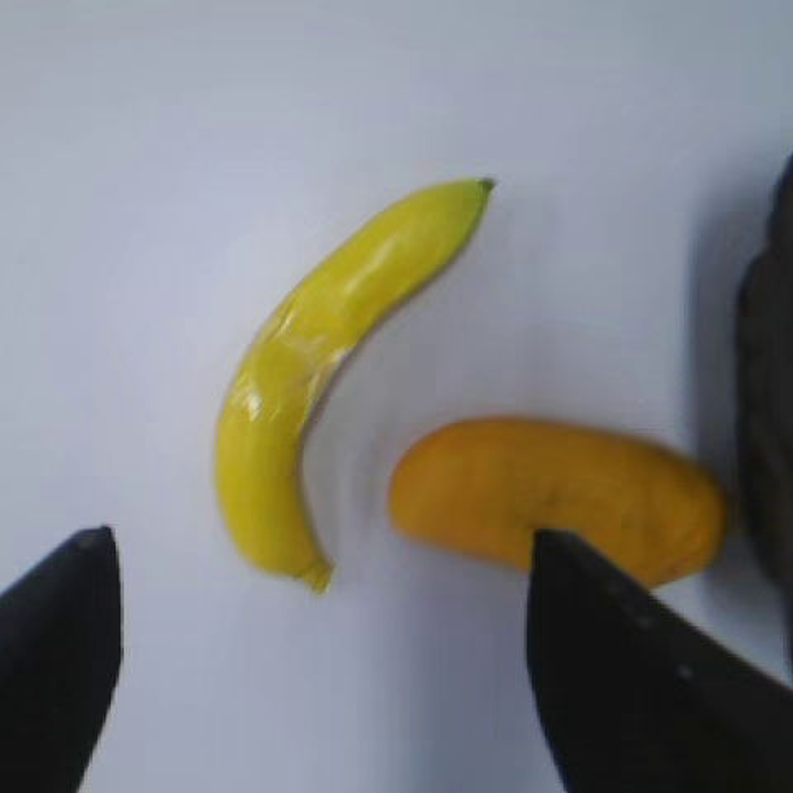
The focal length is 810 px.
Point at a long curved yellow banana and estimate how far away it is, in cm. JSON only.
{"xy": [314, 372], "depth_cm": 30.4}
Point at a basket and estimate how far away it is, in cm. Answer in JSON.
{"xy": [787, 413], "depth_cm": 27.9}
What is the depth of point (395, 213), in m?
0.314
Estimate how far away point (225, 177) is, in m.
0.328
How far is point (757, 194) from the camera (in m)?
0.332
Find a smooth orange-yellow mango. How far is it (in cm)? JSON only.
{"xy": [552, 496], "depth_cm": 30.1}
